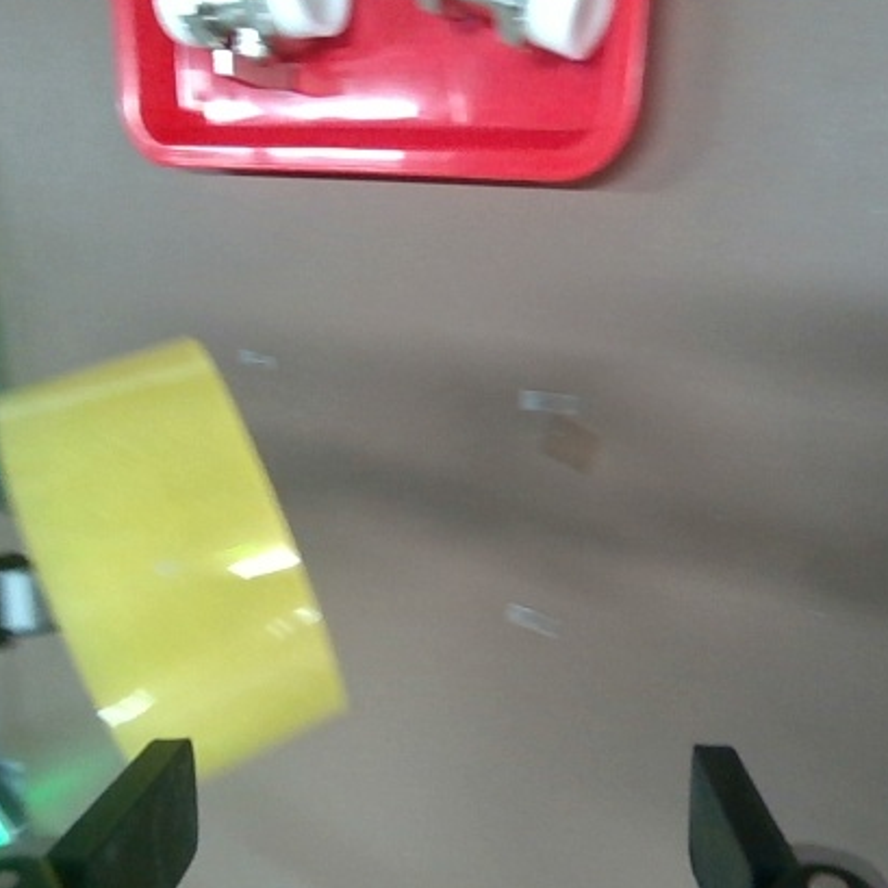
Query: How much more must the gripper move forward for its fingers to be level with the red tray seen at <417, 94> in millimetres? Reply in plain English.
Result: 303 millimeters forward.
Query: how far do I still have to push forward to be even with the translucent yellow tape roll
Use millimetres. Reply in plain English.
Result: That'd be 55 millimeters.
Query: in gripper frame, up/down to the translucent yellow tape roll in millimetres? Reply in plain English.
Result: Go 44 millimeters up.
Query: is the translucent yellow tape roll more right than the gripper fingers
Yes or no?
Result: No
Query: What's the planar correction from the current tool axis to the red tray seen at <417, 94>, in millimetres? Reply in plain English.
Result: Move 33 millimeters to the left and 217 millimeters up.
